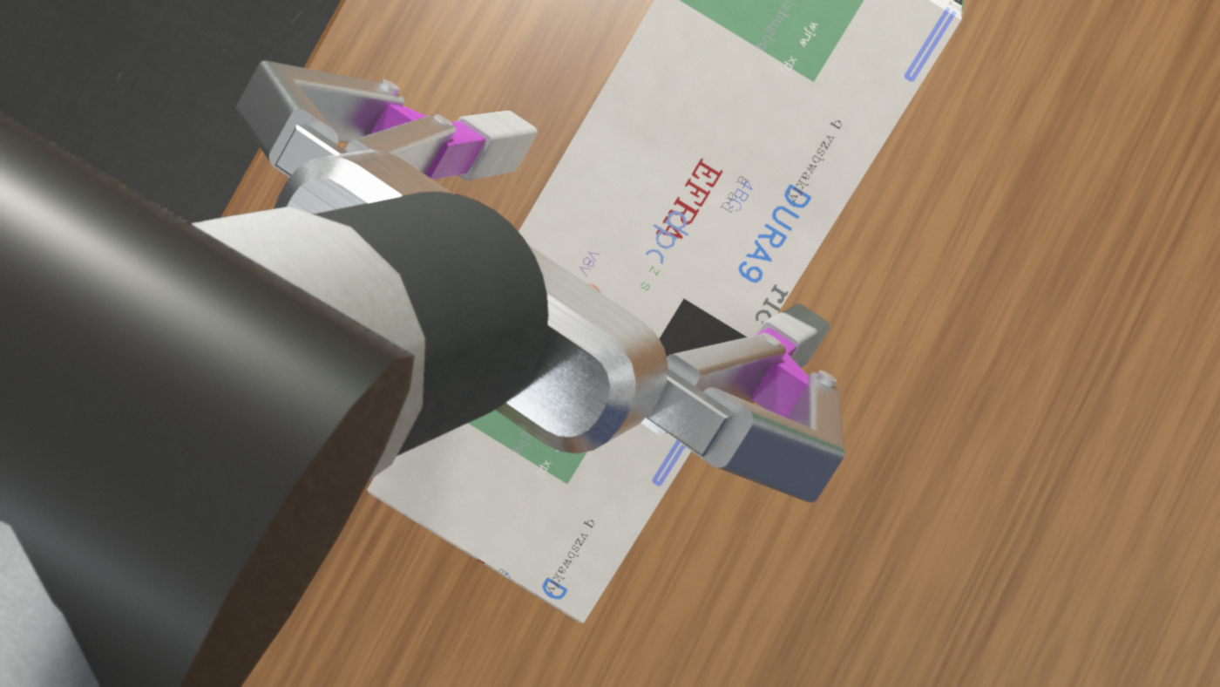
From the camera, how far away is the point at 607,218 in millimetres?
599

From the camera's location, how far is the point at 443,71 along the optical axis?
936 millimetres

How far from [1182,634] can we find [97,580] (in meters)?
0.650

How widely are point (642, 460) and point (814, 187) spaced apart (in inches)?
3.10

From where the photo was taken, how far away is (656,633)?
902mm

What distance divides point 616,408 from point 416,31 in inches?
18.97

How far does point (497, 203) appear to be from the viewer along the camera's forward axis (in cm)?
92.8

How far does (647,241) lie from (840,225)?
0.338m

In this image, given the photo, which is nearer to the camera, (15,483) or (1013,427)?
(15,483)

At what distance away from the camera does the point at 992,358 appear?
920mm

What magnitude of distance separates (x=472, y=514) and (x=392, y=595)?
0.954 ft

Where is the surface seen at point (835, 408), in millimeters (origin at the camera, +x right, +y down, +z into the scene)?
(48, 14, 544)

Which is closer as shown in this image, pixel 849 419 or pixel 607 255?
pixel 607 255

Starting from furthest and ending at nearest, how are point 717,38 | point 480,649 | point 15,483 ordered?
point 480,649, point 717,38, point 15,483

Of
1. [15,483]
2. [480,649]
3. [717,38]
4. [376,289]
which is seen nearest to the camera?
[15,483]

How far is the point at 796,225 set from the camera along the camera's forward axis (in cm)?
59.2

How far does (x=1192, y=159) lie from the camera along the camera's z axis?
93.3 centimetres

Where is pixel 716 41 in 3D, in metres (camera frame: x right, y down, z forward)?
(0.025, -0.070, 0.585)

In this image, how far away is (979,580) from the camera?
907 millimetres

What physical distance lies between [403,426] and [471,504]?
21.6cm

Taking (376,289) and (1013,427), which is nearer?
(376,289)

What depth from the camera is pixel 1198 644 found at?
0.904 m

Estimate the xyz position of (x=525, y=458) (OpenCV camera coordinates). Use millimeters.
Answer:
(-21, 28, 615)
